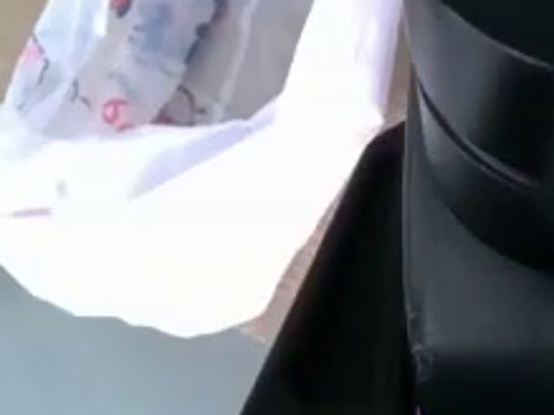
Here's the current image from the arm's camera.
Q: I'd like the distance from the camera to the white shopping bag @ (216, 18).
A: about 52.0 centimetres
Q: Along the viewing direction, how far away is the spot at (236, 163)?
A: about 38.2 centimetres
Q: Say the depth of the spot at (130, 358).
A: about 136.6 centimetres
